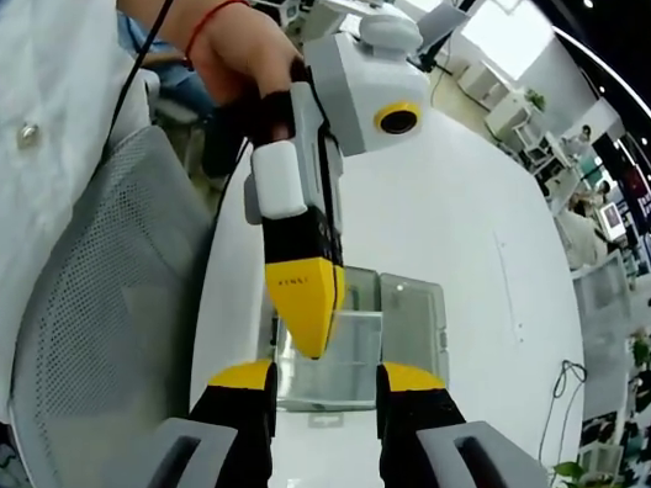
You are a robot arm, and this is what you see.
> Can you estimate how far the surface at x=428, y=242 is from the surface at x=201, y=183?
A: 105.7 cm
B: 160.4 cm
A: 105.7 cm
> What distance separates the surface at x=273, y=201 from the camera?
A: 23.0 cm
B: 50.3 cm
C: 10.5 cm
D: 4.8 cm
C: 10.5 cm
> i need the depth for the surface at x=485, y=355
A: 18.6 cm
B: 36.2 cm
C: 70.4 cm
B: 36.2 cm
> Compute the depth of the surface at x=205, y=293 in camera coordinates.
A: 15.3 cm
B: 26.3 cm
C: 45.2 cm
B: 26.3 cm
